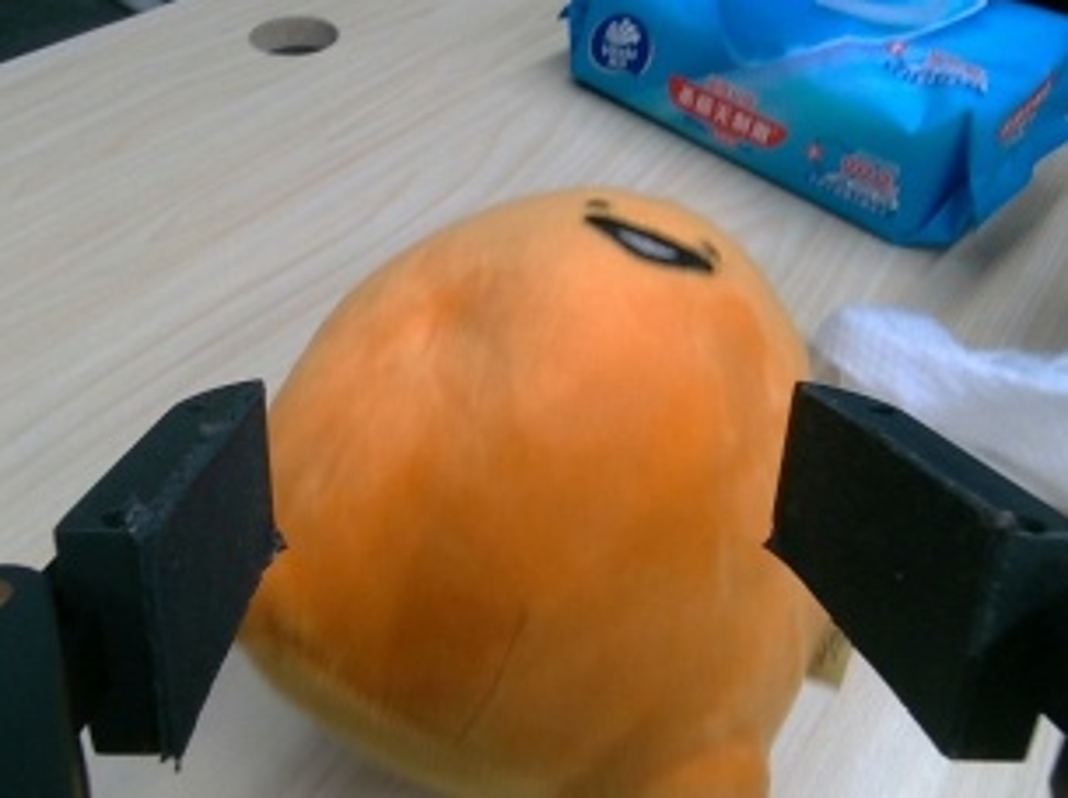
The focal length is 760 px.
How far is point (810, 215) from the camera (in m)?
0.33
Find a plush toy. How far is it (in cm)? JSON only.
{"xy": [534, 617], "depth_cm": 11.8}
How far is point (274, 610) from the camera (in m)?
0.13
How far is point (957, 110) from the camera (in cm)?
27.8
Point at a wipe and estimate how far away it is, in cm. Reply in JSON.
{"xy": [873, 82], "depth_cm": 29.3}
